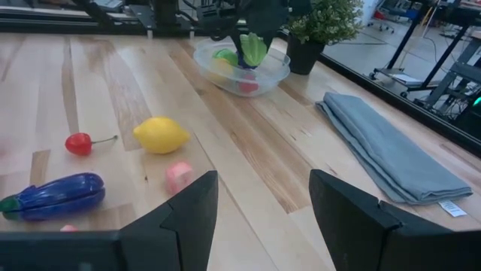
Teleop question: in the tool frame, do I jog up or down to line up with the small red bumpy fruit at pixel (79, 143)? Move down.
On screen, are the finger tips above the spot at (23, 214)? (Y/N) Y.
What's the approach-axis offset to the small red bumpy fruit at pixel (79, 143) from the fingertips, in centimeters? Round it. Roughly 14 centimeters ahead of the tips.
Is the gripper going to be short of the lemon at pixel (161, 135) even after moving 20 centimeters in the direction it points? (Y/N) N
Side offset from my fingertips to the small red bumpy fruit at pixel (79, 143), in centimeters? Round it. It comes to 18 centimeters left.
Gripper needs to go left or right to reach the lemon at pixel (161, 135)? Confirmed: left.
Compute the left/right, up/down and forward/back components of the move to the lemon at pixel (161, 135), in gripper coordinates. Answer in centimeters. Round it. Go 10 centimeters left, 4 centimeters down and 16 centimeters forward.
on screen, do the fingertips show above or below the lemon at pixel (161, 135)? The fingertips appear below the lemon at pixel (161, 135) in the picture.
